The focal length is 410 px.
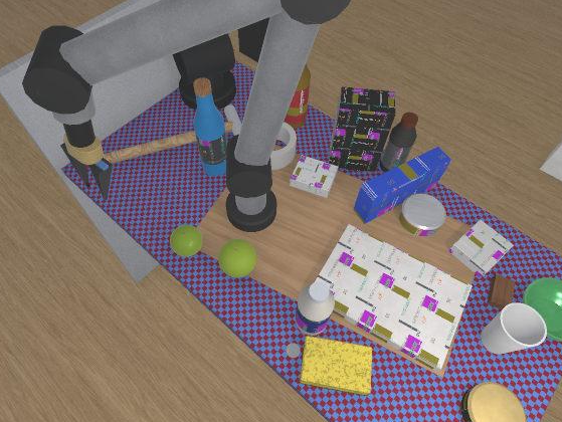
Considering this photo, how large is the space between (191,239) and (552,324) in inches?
25.70

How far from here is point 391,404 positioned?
665 mm

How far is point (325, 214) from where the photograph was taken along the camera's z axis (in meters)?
0.847

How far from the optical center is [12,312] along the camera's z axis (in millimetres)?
1379

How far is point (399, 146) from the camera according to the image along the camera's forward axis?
82.9 cm

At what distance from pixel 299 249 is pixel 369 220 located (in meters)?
0.157

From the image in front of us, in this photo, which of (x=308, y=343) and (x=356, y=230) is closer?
(x=308, y=343)

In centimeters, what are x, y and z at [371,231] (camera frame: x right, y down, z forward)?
(18.0, 4.1, 82.9)

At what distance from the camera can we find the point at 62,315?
137.9 centimetres

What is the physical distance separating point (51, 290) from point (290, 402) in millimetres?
901

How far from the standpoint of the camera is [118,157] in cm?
88.9

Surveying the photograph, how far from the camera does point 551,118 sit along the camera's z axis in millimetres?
1920

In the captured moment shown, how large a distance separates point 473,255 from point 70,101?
71.3 cm

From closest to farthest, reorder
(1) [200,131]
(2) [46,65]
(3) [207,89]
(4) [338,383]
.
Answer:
(2) [46,65] → (4) [338,383] → (3) [207,89] → (1) [200,131]

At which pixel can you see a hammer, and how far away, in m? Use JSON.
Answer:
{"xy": [172, 140], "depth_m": 0.913}

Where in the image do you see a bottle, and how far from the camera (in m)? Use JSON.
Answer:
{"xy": [209, 130], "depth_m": 0.773}

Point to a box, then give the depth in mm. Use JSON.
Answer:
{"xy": [361, 128], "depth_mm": 797}

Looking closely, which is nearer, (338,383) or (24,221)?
(338,383)

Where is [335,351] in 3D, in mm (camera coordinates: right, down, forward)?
(88, 227, 673)

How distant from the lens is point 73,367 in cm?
129.4
